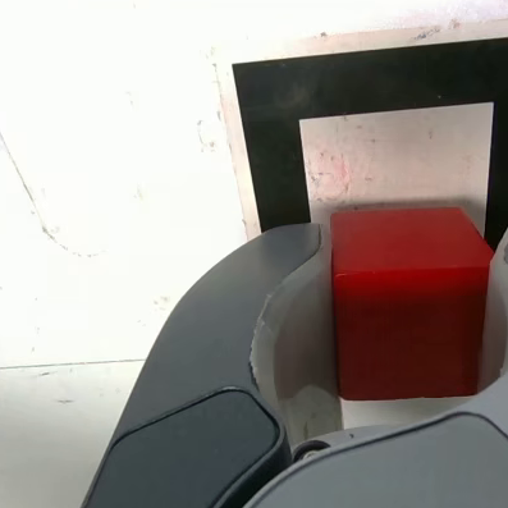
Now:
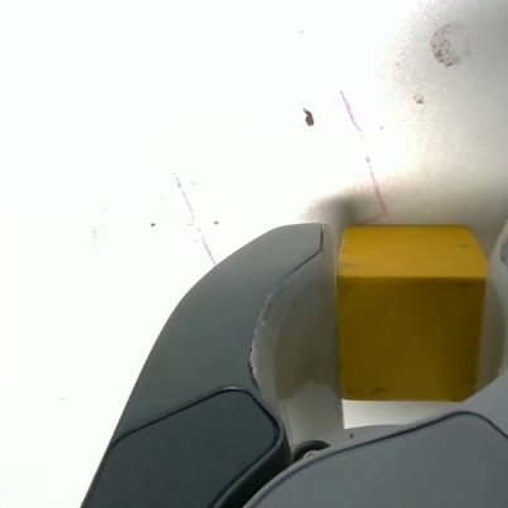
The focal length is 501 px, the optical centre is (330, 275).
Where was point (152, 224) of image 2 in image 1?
out of view
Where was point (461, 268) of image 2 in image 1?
moved
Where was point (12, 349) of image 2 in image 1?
out of view
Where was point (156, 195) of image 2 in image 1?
out of view
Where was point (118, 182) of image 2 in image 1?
out of view
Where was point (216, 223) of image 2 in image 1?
out of view
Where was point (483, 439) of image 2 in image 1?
on the gripper
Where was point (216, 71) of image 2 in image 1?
out of view
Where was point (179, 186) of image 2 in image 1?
out of view
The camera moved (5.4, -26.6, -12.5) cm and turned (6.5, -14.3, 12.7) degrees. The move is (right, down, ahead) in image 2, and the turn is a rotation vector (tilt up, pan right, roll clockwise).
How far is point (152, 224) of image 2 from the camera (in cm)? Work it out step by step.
In image 1: out of view, so can't triangulate
Depth ~ 16.3 cm
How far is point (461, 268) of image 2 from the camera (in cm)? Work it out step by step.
In image 1: it moved, so can't triangulate
Depth ~ 11.9 cm
